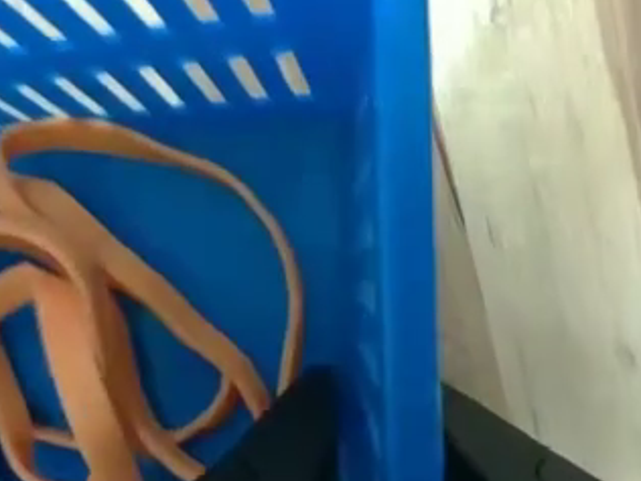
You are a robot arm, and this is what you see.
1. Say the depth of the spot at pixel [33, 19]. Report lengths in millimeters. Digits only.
88
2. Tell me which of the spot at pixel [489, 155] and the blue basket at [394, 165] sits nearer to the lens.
blue basket at [394, 165]
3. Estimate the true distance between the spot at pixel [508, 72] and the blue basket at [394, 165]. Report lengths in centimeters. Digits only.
5.9
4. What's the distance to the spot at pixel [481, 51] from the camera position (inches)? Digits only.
4.3
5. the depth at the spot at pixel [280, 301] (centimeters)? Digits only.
11.2
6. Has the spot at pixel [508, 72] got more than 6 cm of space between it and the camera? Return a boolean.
True
